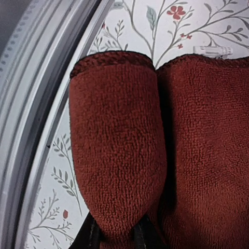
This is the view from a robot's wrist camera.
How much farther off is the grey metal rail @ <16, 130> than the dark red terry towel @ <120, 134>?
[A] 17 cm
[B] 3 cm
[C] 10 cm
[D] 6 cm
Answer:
C
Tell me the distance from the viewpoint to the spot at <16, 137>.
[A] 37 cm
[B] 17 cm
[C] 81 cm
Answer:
B
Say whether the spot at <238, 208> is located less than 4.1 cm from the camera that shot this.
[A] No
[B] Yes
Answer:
A
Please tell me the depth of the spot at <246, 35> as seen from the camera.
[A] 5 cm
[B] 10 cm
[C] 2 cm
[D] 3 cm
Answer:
B
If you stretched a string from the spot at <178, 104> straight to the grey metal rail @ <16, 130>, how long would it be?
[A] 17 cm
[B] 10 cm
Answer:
A
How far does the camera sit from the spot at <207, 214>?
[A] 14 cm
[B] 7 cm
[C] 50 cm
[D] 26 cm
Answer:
B
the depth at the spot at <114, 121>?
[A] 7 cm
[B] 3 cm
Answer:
A
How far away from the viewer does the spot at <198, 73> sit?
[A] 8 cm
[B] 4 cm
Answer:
A
